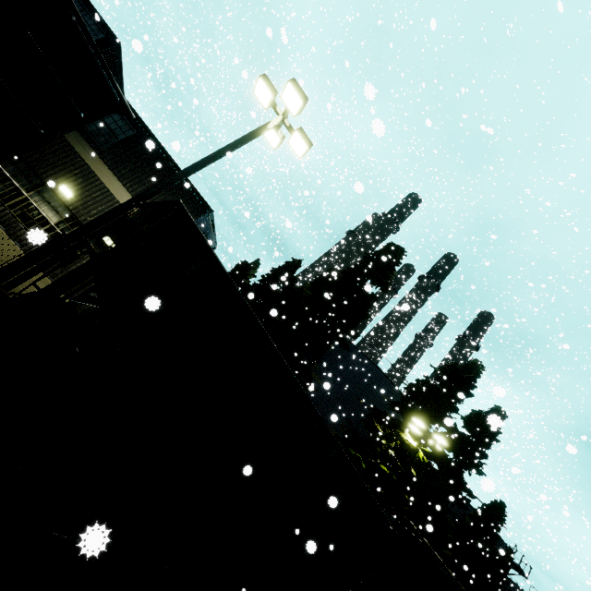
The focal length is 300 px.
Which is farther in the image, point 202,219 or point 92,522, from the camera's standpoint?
point 202,219

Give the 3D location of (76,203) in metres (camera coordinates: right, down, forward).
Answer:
(-7.95, -3.33, 10.71)

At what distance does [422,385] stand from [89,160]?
21742 mm

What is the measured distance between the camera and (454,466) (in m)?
19.5

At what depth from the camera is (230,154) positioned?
248 inches

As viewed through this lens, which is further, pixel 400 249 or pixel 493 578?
pixel 493 578

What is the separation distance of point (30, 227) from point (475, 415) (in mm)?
27692

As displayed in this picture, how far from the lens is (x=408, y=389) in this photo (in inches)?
749

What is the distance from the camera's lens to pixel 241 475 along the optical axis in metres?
5.34

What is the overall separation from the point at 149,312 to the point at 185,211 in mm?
1362

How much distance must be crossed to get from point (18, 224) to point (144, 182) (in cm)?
434

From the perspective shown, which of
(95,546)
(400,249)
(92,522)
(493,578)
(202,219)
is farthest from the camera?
(493,578)

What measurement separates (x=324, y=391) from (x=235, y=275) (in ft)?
43.3

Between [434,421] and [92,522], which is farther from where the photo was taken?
[434,421]

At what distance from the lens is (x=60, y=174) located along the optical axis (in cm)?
1060

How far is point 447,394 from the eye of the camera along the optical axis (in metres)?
18.2

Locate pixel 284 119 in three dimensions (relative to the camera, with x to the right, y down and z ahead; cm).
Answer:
(-33, -543, 912)

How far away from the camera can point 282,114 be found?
903 cm

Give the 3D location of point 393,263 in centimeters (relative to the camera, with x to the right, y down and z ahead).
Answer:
(731, -237, 2197)

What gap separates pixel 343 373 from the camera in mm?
24031

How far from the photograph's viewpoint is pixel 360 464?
17.0 meters

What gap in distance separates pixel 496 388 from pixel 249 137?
27.8 feet

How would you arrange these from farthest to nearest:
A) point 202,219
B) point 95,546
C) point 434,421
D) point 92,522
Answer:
point 434,421 → point 202,219 → point 92,522 → point 95,546
